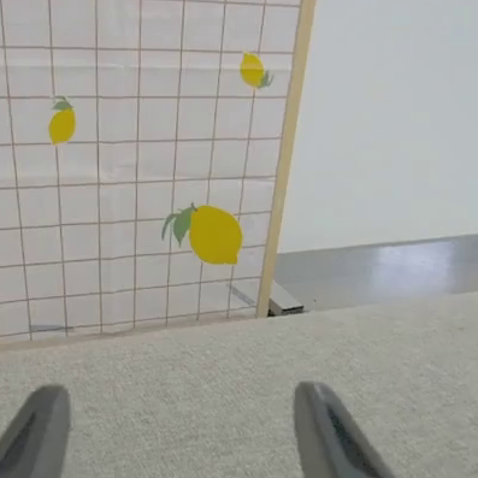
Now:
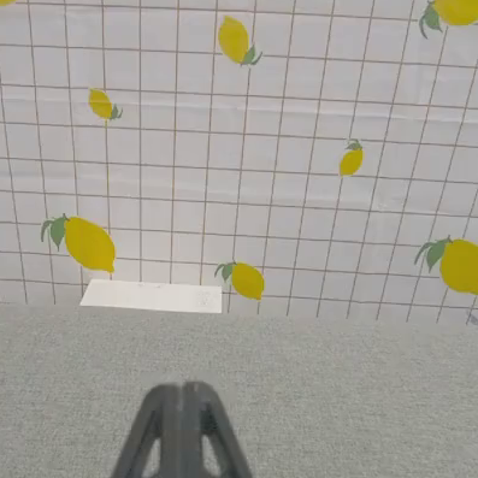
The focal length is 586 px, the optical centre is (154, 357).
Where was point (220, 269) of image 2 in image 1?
out of view
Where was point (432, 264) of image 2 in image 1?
[181, 237]
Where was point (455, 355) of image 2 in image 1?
[211, 399]
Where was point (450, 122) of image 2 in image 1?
[167, 68]
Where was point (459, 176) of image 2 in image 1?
[189, 133]
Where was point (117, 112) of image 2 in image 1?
out of view
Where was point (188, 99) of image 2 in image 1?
out of view
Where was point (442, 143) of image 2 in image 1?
[163, 95]
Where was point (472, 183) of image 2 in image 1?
[205, 140]
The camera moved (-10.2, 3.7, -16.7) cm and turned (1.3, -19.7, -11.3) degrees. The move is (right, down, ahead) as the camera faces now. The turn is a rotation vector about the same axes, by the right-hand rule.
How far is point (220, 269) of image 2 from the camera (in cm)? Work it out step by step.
In image 1: out of view, so can't triangulate
Estimated depth ≈ 93.0 cm
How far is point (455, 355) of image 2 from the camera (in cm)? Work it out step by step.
In image 1: (211, 399)
Lens distortion: small
Without the rotation = (211, 399) rotated by (-1.3, 19.7, 11.3) degrees = (417, 450)
Disparity in y = 450 − 355 = 95 px
Pixels from centre = 450 − 357 = 93 px
Depth = (focal length × move down − pixels from centre × move ahead) / disparity = (586 × 3.7 − 93 × (-16.7)) / 95 = (2168.2 − (-1553.1)) / 95 = 3721.3 / 95 = 39.2 cm
